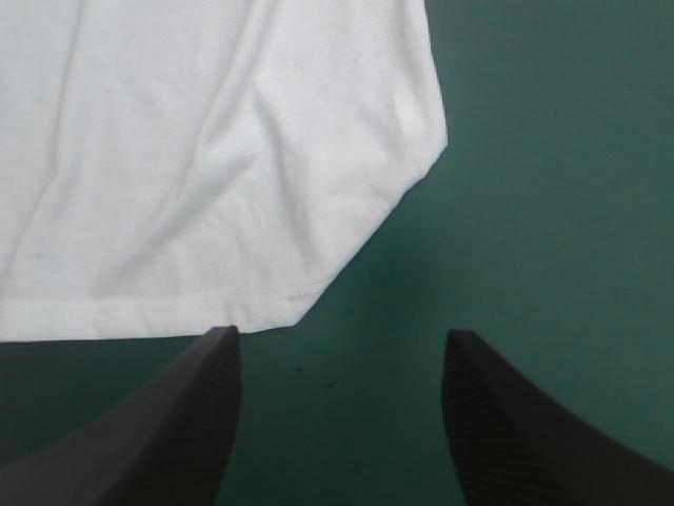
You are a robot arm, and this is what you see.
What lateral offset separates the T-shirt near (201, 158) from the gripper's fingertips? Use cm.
Laterally, the T-shirt near (201, 158) lies away from the gripper tips by 7.5cm left.
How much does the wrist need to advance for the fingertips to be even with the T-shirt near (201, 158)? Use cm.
The fingertips would draw even with the T-shirt near (201, 158) after a forward move of 17.7cm.
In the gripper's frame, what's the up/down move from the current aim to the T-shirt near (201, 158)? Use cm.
In the tool frame, the T-shirt near (201, 158)'s up/down displacement from the approach line is 0.8cm up.
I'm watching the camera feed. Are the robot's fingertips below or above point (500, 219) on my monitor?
In the picture, the robot's fingertips are below point (500, 219).
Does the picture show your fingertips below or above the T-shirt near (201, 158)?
In the picture, the fingertips are below the T-shirt near (201, 158).
